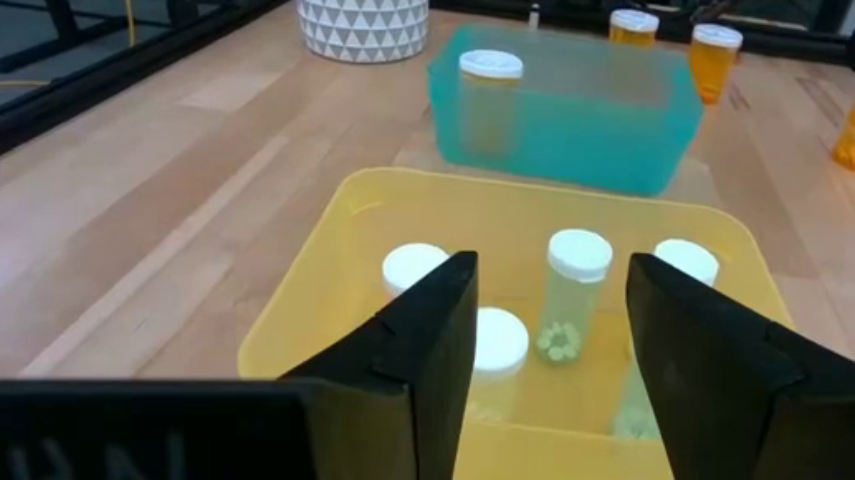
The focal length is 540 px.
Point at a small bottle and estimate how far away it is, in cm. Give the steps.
Location: (579, 250)
Endpoints: (546, 292), (596, 301)
Size in pixels = sqrt((596 - 546)**2 + (301 - 292)**2) = 51 px
Real size ~ 2.2 cm
Depth = focal length * real size / size in pixels = 540 * 2.2 / 51 = 23.3 cm
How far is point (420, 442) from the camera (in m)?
0.064
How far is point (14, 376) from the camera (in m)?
0.222
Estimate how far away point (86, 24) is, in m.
2.803
